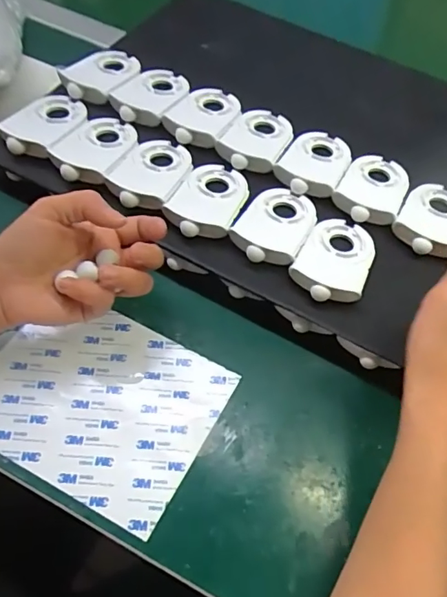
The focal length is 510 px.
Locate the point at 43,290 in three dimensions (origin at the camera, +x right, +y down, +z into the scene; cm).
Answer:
(-12.2, -0.5, 35.1)

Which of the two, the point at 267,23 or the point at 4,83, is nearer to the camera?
the point at 4,83

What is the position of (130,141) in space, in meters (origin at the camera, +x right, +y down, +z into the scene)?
(-0.084, -0.141, 0.473)

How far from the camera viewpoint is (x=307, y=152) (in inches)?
18.95

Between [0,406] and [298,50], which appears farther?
[298,50]

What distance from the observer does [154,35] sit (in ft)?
1.873

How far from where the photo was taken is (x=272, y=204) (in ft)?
1.468

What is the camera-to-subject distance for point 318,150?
1.597ft

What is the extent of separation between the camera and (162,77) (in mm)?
525

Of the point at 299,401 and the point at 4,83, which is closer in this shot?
the point at 299,401

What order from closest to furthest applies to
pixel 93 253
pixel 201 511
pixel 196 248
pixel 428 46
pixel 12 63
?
pixel 201 511 → pixel 93 253 → pixel 196 248 → pixel 12 63 → pixel 428 46

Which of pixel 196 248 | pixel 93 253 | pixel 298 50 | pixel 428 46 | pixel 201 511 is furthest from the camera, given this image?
pixel 428 46

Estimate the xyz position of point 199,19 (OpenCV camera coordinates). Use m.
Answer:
(-0.025, -0.307, 0.579)

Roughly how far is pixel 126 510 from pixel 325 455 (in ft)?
0.472

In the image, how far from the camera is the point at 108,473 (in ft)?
1.151

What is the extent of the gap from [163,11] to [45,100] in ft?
0.661

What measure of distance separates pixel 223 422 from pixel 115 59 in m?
0.383

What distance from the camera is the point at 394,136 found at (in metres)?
0.509

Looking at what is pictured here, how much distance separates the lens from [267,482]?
0.352m

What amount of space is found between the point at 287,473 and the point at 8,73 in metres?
0.430

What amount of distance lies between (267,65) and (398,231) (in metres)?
0.255

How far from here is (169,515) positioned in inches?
13.22

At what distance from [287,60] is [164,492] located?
0.459m
